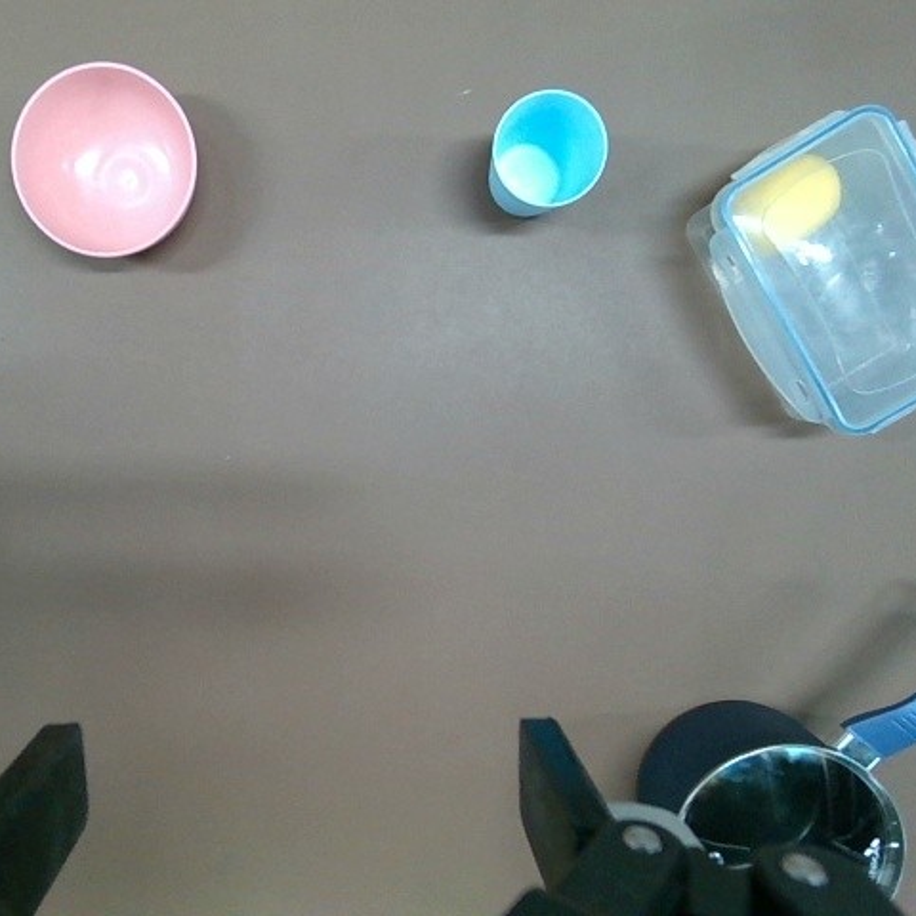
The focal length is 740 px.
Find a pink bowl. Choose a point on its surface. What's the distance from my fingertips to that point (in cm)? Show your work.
Where the fingertips would meet: at (305, 729), depth ≈ 16.4 cm
Pink bowl: at (102, 147), depth ≈ 57.2 cm
Forward = object depth - fingertip depth = 57.2 - 16.4 = 40.8 cm
Right of the fingertips ≈ -18.5 cm
Down from the fingertips ≈ -30.4 cm
Straight-line distance = √(forward² + right² + down²) = √(40.8² + (-18.5)² + (-30.4)²) = 54.1 cm
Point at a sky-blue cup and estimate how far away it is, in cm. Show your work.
Location: (550, 138)
Opposite edges: (493, 153), (605, 153)
Size in the image = 605 - 493 = 112 px
Actual size ≈ 8.5 cm
Distance = focal length × actual size / size in the image = 740 × 8.5 / 112 = 56.2 cm
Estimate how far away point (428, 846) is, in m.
0.65
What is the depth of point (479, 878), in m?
0.65
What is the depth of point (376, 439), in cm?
60.4
